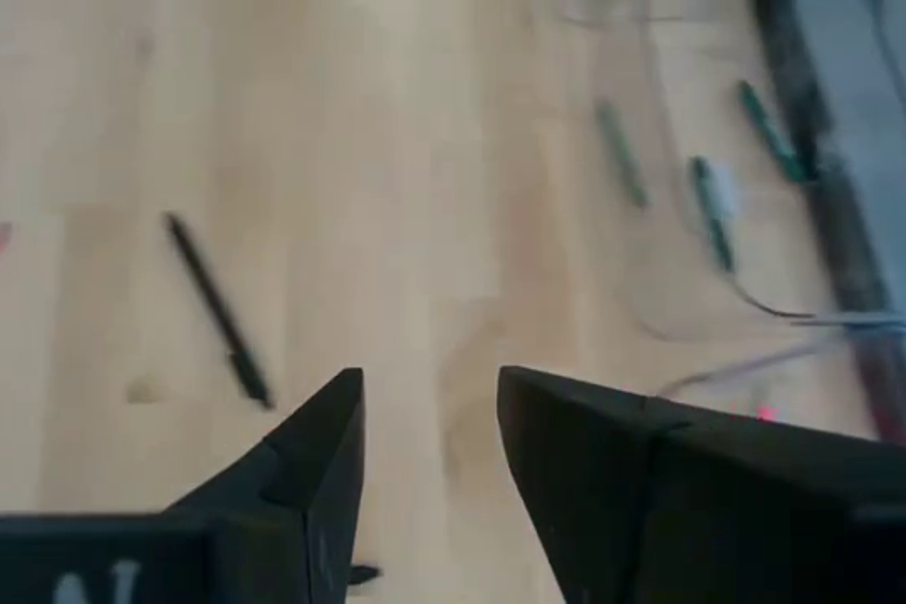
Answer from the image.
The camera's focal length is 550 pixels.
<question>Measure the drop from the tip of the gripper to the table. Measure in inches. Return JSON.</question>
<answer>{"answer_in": 9.1}</answer>
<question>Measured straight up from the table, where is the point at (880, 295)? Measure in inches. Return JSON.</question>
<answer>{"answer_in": 0.7}</answer>
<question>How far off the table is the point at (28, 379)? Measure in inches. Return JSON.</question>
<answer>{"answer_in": 0.0}</answer>
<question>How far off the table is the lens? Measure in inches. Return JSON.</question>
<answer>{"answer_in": 13.4}</answer>
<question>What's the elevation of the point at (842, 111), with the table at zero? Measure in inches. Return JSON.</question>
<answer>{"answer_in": 0.6}</answer>
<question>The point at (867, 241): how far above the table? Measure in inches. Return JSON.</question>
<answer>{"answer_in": 0.7}</answer>
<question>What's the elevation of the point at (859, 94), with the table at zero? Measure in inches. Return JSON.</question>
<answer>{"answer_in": 0.6}</answer>
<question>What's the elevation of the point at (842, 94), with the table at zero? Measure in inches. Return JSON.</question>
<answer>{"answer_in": 0.6}</answer>
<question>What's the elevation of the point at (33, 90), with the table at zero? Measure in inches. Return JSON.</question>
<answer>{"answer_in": 0.0}</answer>
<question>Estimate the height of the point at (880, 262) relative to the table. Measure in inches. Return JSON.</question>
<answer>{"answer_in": 0.8}</answer>
